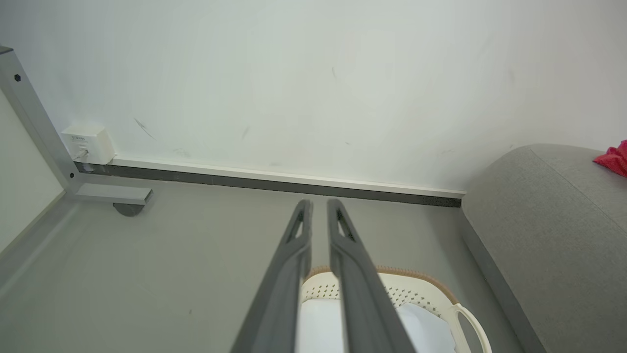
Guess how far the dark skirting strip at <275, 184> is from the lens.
The depth is 74.7 centimeters.
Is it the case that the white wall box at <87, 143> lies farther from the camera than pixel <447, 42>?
yep
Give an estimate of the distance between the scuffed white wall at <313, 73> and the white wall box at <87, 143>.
Estimated: 59.5 centimeters.
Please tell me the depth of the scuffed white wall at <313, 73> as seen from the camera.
Roughly 54.3 centimeters.
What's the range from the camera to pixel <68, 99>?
The depth is 55.8 centimeters.
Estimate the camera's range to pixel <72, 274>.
I'd estimate 48.1 centimeters.
